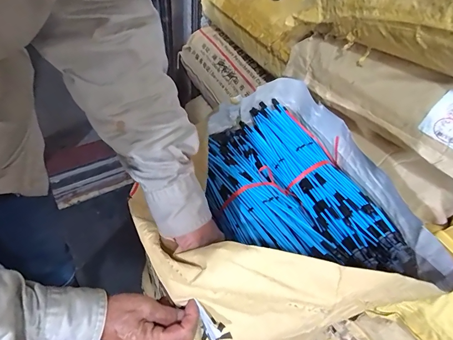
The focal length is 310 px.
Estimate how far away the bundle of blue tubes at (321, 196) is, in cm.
46.7
